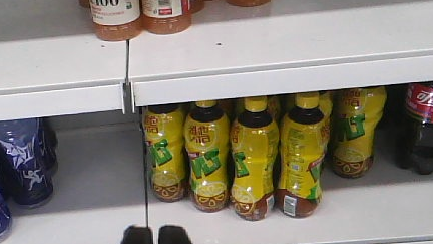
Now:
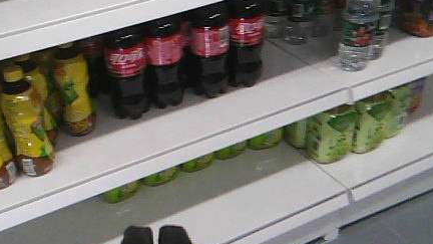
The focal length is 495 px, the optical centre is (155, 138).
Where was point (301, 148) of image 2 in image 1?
out of view
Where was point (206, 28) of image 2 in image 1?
out of view
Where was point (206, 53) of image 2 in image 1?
out of view
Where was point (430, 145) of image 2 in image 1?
out of view
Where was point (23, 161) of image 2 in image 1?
[286, 197]
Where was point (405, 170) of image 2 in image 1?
out of view
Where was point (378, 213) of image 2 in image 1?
out of view
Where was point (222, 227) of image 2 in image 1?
out of view
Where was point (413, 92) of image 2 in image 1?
out of view
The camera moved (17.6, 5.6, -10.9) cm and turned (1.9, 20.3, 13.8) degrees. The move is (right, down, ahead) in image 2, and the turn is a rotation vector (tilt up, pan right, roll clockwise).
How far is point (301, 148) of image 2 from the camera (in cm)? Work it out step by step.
In image 1: out of view, so can't triangulate
Estimated depth ≈ 130.3 cm
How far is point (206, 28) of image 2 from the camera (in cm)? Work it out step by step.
In image 1: out of view, so can't triangulate
Estimated depth ≈ 97.0 cm
